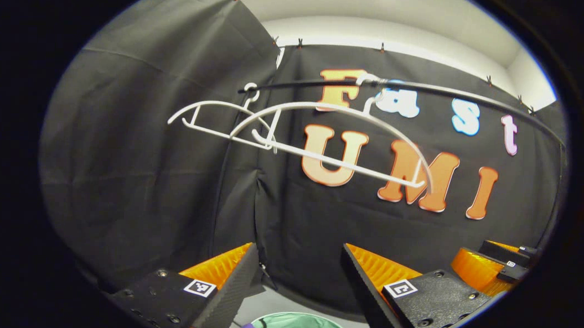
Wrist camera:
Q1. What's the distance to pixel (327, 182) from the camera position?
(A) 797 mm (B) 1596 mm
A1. (A)

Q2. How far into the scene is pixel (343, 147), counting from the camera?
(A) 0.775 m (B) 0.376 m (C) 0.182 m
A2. (A)

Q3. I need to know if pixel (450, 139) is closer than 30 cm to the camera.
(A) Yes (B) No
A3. (B)

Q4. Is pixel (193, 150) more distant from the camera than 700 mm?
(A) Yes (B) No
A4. (B)

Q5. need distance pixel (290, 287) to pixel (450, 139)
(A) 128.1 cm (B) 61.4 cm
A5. (A)

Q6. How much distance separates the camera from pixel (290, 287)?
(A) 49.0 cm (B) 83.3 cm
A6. (B)

